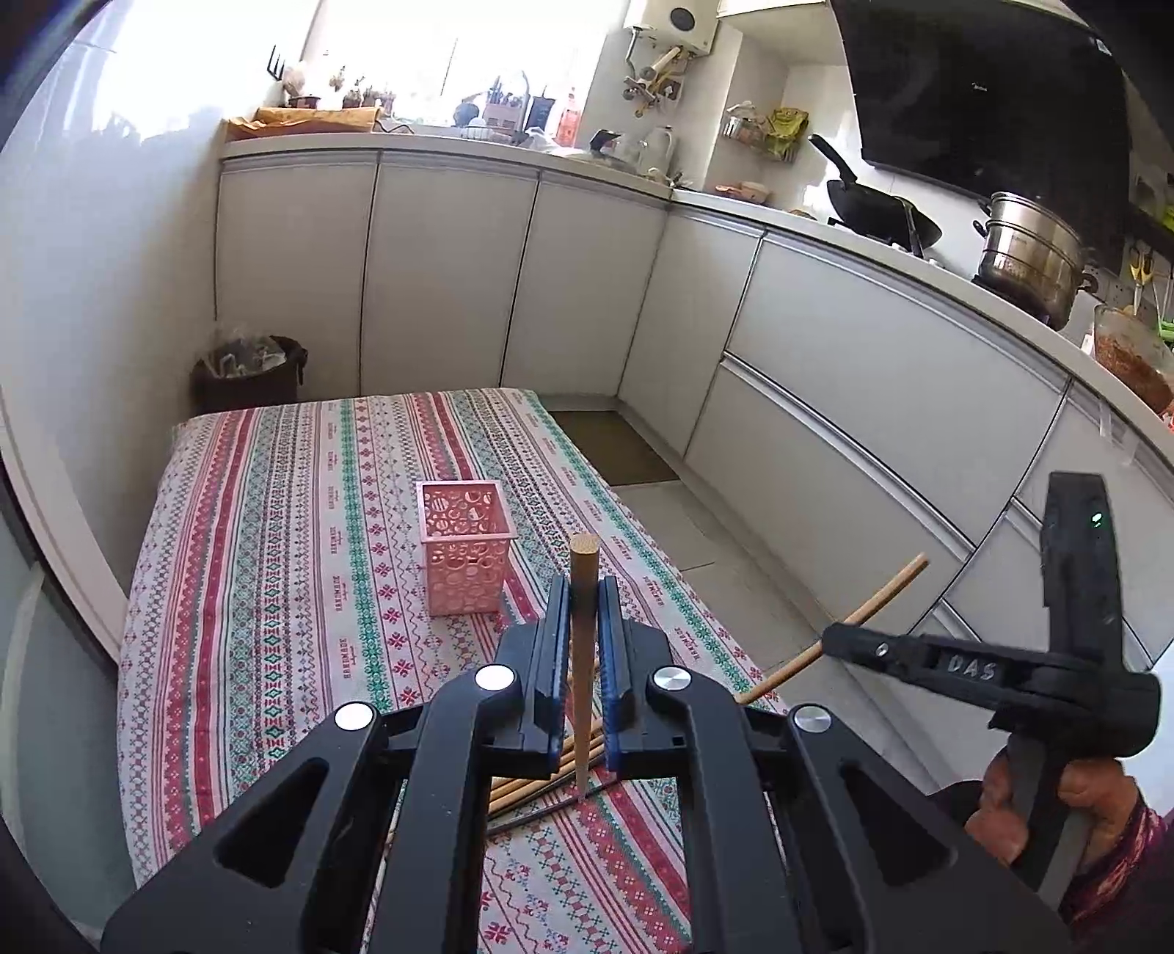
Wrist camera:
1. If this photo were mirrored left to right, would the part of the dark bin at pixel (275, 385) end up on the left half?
no
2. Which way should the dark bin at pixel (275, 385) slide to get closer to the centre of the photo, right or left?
right
